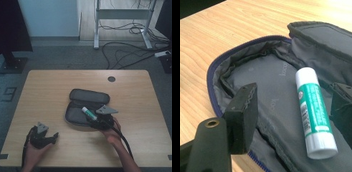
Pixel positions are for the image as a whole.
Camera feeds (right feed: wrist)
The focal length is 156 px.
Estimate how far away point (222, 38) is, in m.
0.31
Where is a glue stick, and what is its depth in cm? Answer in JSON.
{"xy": [312, 115], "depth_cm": 14.5}
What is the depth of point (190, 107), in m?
0.20
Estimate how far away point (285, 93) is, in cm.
19.3
